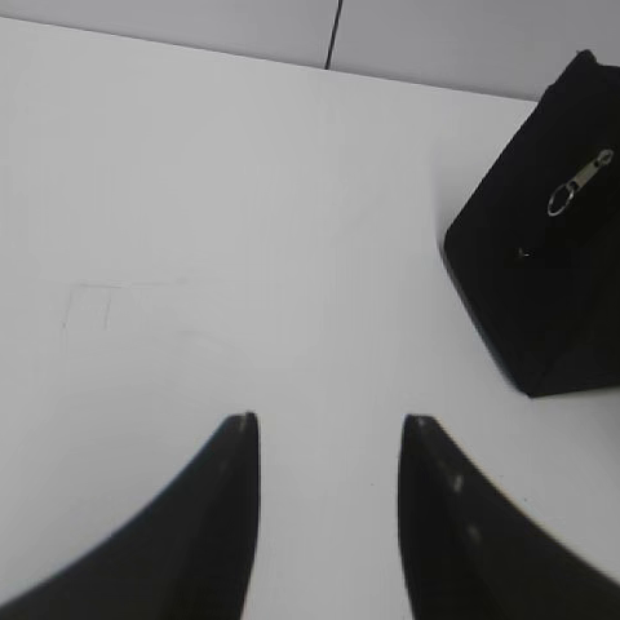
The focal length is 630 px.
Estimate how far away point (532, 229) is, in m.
0.409
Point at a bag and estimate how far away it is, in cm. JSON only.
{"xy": [589, 246], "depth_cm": 36.8}
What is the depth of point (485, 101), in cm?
72.0
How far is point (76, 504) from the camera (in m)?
0.348
